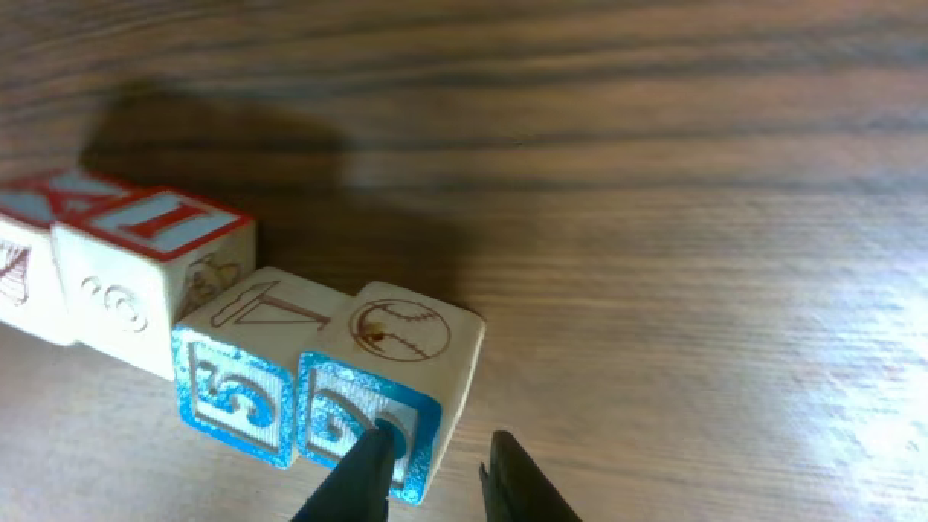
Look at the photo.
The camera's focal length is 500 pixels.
1. tell me up or down in the wrist image to point at the blue-faced block seen at (237, 341)
Answer in JSON.
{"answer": "up"}
2. Relative to where the hand is now, is the blue-faced block seen at (237, 341) left or right? Answer in JSON.
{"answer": "left"}
3. Along the approach axis only, how far from the fingertips to the blue-faced block seen at (237, 341)? Measure in meters. Roughly is fine. Answer in JSON.
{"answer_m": 0.01}
